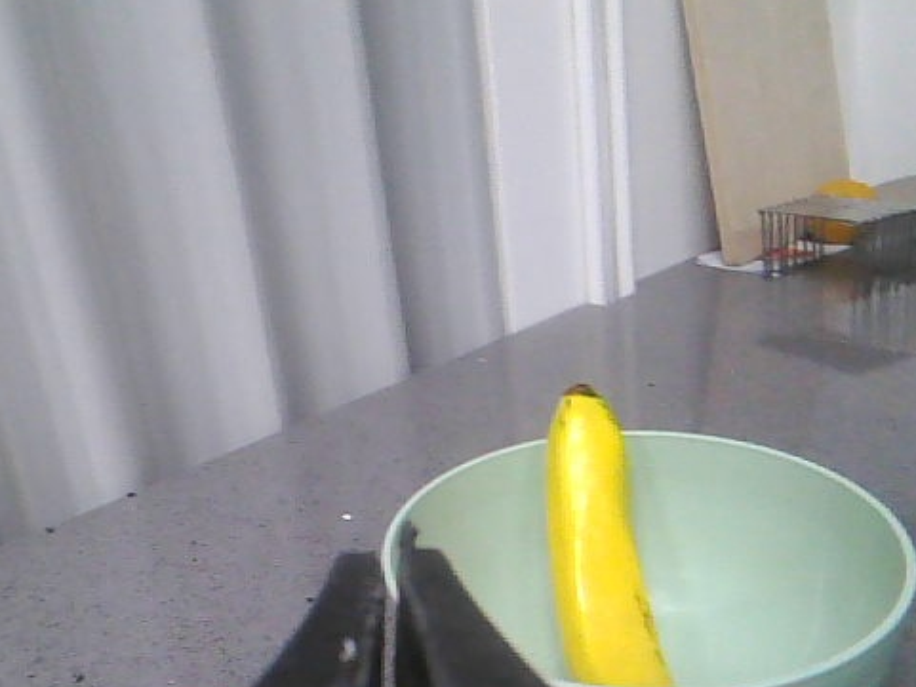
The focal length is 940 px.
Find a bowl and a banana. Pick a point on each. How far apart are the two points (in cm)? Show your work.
Bowl: pixel (781, 571), depth ≈ 41.2 cm
Banana: pixel (606, 625), depth ≈ 39.2 cm
Gap in the image plane ≈ 8.3 cm
Depth gap = 41.2 - 39.2 = 2.0 cm
Straight-line distance = √(gap in the image plane² + depth gap²) = √(8.3² + 2.0²) = 8.5 cm
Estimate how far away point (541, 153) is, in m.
0.915
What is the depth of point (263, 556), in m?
0.584
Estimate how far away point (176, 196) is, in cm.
70.3
